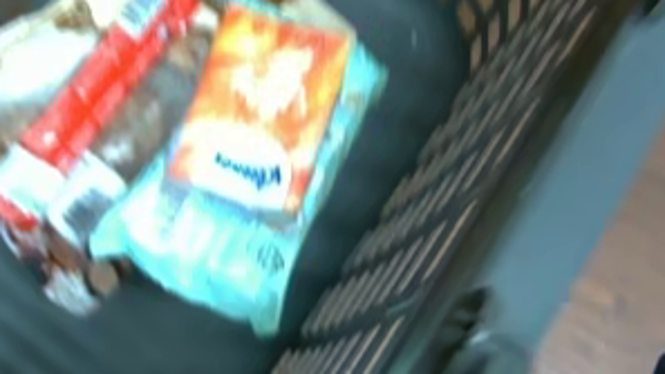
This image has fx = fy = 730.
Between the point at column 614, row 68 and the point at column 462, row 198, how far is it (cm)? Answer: Estimated: 5.9 cm.
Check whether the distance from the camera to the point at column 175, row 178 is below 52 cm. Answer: yes
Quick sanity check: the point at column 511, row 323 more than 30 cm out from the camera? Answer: no
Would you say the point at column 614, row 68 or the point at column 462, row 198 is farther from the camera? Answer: That would be the point at column 462, row 198.
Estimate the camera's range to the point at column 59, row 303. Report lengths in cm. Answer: That's 36.4 cm.
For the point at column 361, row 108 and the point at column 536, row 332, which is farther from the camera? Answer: It would be the point at column 361, row 108.
